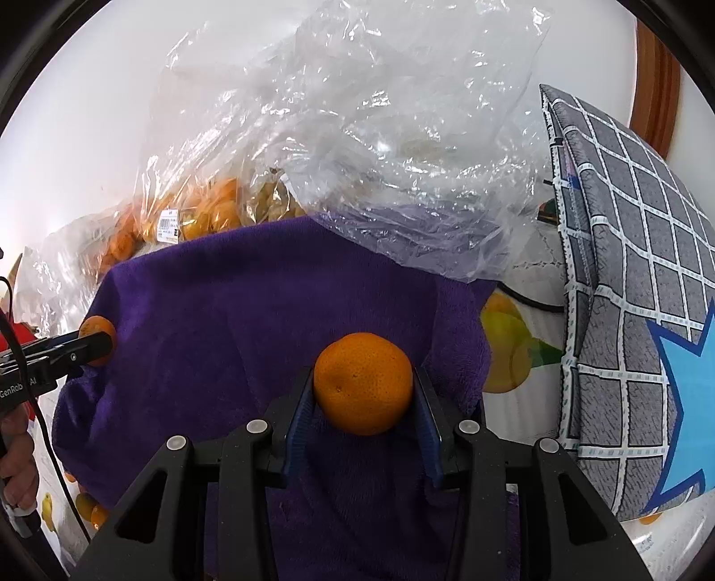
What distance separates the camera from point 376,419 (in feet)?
0.31

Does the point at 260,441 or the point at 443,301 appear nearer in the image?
the point at 260,441

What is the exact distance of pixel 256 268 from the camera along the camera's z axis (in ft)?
0.61

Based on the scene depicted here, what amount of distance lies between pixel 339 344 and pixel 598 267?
14.0cm

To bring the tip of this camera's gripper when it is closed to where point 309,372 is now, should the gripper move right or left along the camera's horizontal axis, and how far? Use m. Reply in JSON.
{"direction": "left", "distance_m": 0.023}

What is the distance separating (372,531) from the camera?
3.56 inches

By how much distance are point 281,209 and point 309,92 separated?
0.10 m

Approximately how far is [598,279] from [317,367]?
148mm

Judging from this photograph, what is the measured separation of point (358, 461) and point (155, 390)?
0.500 ft

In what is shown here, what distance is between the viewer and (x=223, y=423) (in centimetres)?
13.3

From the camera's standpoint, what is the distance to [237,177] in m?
0.24

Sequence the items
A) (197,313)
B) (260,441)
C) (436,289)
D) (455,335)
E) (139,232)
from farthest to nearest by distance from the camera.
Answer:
(139,232) > (197,313) > (436,289) > (455,335) > (260,441)

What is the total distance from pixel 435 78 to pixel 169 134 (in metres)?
0.28

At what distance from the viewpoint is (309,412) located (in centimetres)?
9.5

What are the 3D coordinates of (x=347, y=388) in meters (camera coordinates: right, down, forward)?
(-0.006, 0.031, 0.096)

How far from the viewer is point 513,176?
0.417 feet

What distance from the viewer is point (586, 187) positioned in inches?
4.57

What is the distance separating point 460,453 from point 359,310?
103 mm

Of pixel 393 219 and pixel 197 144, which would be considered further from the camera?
pixel 197 144

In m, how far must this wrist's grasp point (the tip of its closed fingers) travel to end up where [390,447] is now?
0.04

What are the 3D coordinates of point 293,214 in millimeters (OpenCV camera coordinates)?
(-54, -69, 200)

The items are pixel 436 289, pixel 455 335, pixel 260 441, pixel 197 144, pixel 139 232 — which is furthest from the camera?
pixel 139 232

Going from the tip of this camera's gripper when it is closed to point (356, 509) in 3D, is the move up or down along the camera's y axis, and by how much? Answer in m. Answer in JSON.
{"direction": "down", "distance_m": 0.056}

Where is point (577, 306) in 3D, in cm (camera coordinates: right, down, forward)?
(11.5, 0.1, 11.6)

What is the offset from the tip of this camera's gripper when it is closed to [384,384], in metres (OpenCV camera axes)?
(0.006, -0.007, -0.032)

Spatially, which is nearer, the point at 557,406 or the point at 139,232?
the point at 557,406

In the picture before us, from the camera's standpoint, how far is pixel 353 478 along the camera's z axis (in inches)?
4.23
